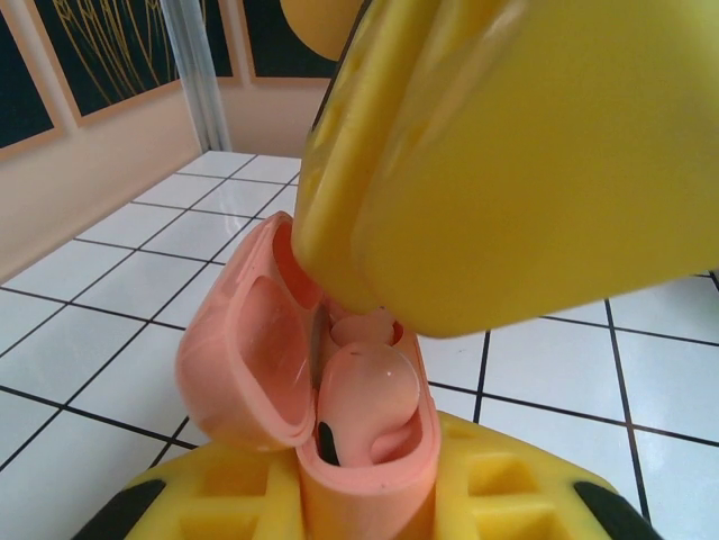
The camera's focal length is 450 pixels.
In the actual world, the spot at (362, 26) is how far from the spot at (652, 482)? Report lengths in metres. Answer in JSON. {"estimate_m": 0.312}
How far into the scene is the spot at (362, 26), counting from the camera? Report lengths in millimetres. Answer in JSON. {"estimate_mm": 84}
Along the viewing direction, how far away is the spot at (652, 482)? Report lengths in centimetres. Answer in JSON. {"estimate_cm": 26.9}
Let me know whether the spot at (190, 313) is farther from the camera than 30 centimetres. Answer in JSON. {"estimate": true}
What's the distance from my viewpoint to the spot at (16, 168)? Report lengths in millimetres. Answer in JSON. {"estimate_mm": 510}
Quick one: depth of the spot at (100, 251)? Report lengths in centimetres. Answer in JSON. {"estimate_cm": 51.9}
